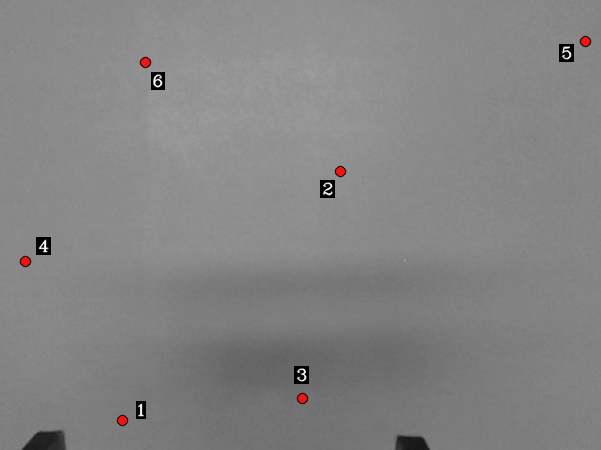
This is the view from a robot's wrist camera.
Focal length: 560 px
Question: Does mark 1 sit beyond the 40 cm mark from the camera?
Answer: yes

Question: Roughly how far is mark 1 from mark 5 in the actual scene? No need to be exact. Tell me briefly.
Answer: approx 59 cm

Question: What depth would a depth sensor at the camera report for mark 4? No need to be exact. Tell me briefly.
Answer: Roughly 54 cm.

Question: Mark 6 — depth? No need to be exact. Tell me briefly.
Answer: That's 53 cm.

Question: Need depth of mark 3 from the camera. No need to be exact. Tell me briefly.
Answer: About 56 cm.

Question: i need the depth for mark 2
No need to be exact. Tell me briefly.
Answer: I'd say 55 cm.

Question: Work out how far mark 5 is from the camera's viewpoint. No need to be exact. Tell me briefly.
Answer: 55 cm or so.

